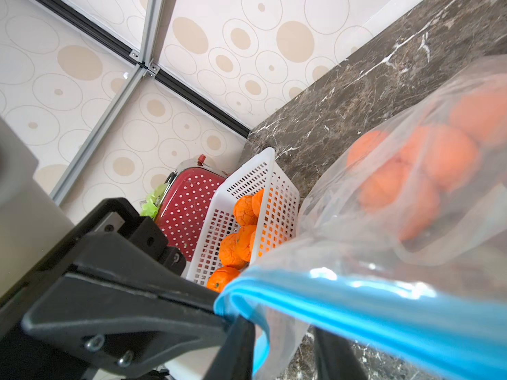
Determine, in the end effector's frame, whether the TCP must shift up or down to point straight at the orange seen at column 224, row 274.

down

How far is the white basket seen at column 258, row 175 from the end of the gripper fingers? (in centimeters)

40.4 centimeters

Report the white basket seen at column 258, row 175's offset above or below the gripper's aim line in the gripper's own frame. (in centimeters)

down: 10.8 centimeters

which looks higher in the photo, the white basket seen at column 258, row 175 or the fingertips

the white basket seen at column 258, row 175

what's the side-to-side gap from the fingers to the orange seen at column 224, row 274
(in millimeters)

left: 119 millimeters

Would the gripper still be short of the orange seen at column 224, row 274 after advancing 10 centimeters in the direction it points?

yes

